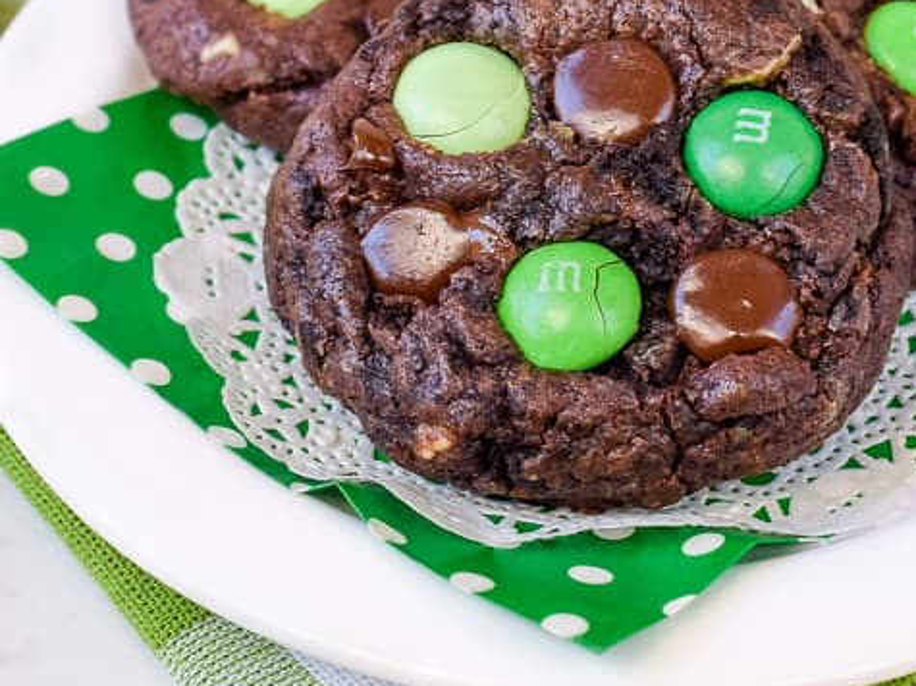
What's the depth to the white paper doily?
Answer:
28.2 cm or so.
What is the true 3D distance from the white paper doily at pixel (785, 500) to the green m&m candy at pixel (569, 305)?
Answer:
I'd say 2.8 cm.
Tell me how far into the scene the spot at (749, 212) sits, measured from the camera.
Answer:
Somewhere near 28.5 cm.
